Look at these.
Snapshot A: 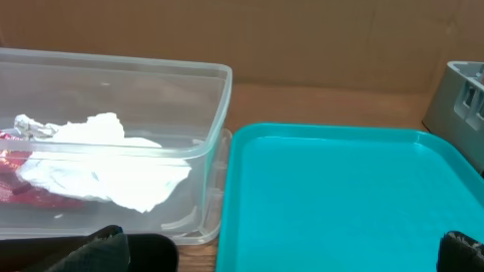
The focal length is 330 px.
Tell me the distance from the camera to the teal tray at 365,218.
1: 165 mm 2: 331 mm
2
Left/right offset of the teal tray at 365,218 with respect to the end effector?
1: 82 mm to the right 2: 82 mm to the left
1
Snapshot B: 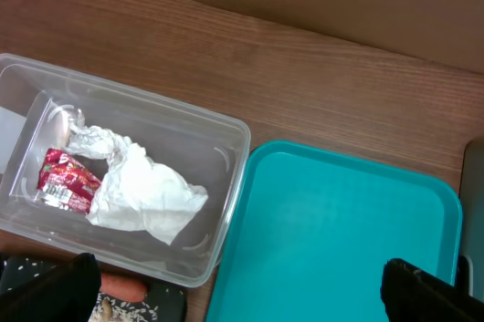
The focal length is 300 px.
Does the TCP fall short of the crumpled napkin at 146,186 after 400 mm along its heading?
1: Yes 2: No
2
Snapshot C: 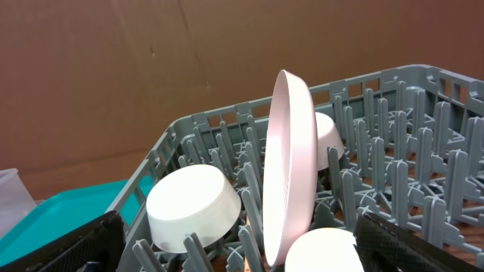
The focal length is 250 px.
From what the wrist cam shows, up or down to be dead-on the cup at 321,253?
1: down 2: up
1
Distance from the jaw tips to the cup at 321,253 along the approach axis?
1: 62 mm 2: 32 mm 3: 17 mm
2
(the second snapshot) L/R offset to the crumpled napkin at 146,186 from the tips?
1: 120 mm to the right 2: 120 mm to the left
2
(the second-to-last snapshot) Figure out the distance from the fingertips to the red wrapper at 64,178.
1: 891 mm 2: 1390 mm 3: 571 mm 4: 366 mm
4
